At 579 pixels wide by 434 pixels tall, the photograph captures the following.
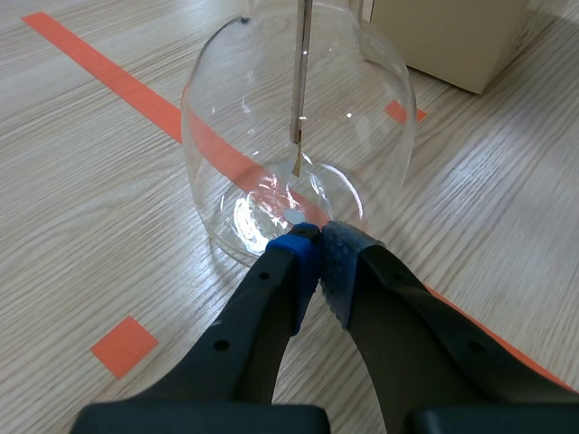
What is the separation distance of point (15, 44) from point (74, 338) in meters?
0.274

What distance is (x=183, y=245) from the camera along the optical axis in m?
0.177

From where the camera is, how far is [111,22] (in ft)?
1.021

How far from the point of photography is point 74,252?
6.83 inches

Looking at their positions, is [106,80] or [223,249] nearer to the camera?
[223,249]

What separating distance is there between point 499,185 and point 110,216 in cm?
21.6

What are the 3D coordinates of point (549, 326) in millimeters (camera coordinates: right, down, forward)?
(113, 45, 154)

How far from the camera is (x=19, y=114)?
0.236 metres

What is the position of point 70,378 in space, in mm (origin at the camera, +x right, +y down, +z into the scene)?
(-89, 62, 140)

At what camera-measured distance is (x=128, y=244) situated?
0.176 metres

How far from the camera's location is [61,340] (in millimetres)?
149

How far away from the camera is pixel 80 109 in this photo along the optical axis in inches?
9.41

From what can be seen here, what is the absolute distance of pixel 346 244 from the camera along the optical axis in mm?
104

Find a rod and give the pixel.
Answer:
(303, 71)

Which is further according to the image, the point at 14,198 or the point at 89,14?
the point at 89,14

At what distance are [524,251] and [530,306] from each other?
30 mm

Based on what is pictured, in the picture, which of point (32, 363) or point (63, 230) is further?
point (63, 230)

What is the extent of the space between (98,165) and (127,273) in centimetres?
8.0
